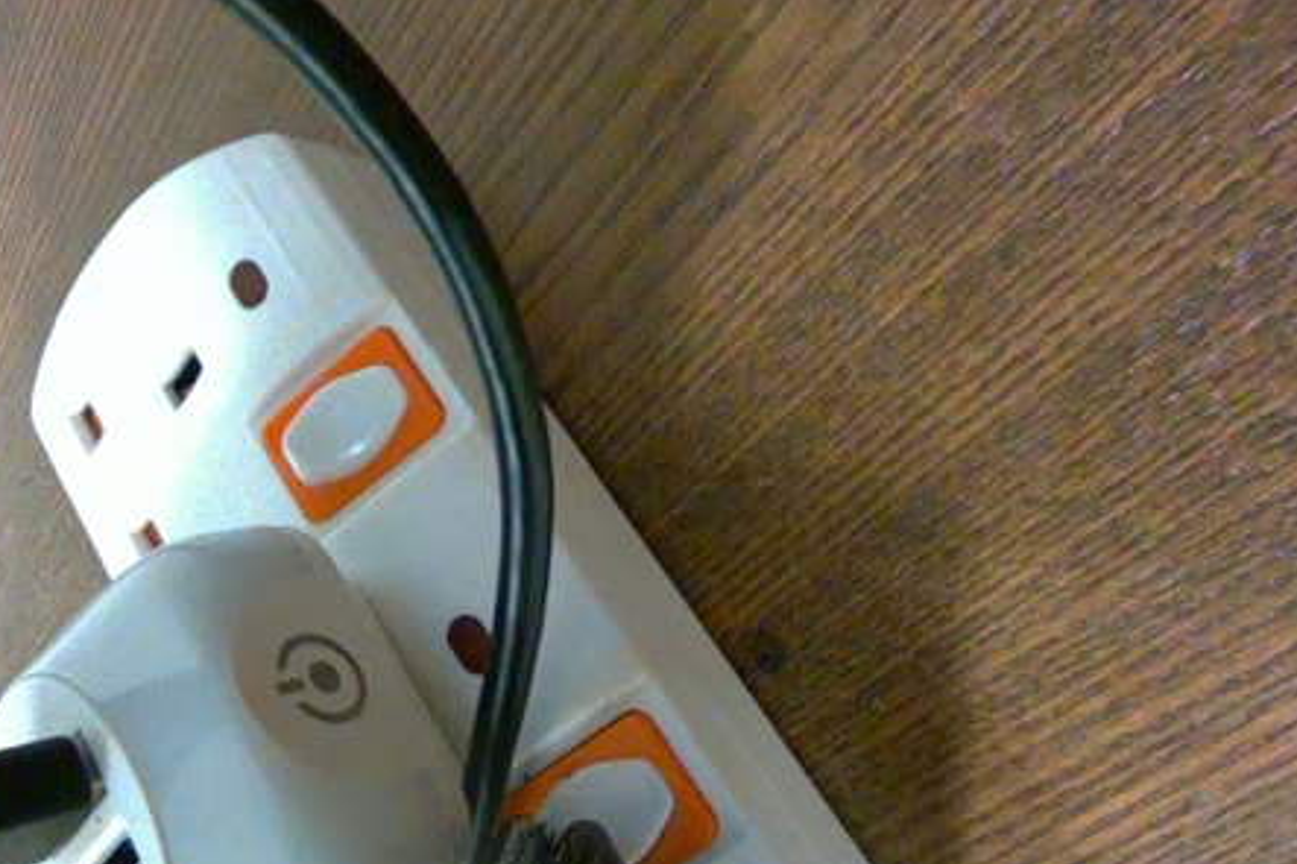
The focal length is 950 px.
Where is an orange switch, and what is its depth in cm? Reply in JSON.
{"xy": [367, 414], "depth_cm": 11.2}
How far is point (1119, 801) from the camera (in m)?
0.094
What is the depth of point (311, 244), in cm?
11.6
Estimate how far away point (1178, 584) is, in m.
0.090
